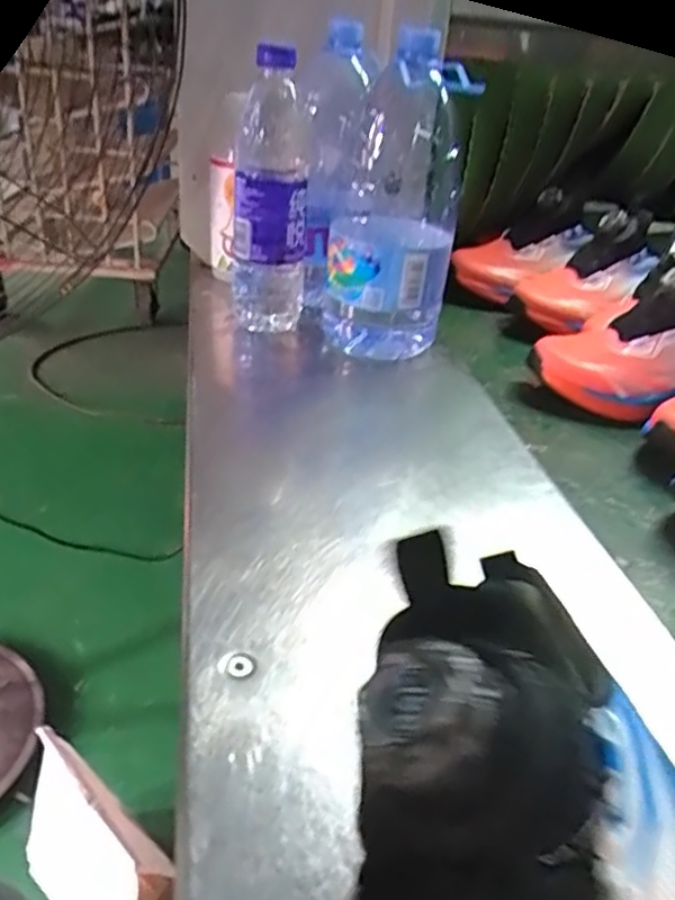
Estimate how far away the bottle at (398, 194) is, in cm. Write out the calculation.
Edges: (426, 27), (367, 360)
Actual size ≈ 28.2 cm
Size in pixels = √((426 - 367)² + (360 - 27)²) = 338 px
Focal length ≈ 720 px
Distance from the camera = focal length × actual size / size in pixels = 720 × 28.2 / 338 = 60.1 cm
